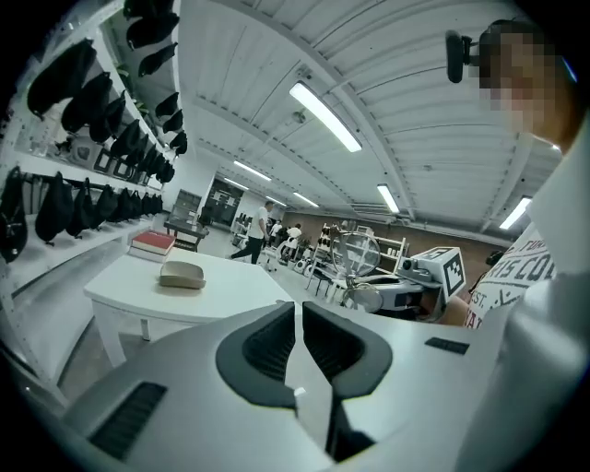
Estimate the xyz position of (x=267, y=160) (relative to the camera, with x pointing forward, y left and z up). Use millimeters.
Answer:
(3658, 807, 2118)

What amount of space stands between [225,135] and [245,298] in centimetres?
400.0

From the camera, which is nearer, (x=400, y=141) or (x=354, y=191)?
(x=400, y=141)

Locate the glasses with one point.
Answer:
(359, 254)

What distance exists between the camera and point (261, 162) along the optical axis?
390.6 centimetres

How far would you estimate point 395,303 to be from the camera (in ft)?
0.501

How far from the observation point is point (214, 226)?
15.010ft

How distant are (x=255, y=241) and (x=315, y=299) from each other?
170.7 centimetres

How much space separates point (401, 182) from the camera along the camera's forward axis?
7.152 ft

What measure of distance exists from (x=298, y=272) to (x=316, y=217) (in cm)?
211.4

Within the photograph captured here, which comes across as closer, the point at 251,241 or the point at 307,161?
the point at 251,241

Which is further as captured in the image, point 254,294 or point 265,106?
point 265,106

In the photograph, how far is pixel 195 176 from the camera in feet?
13.615

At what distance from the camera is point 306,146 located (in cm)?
260.0

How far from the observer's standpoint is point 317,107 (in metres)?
1.231

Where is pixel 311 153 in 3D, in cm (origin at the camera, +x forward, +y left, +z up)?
(279.6, -33.0, 179.4)

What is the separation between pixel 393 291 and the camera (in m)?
0.155

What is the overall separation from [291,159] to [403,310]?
10.963 ft
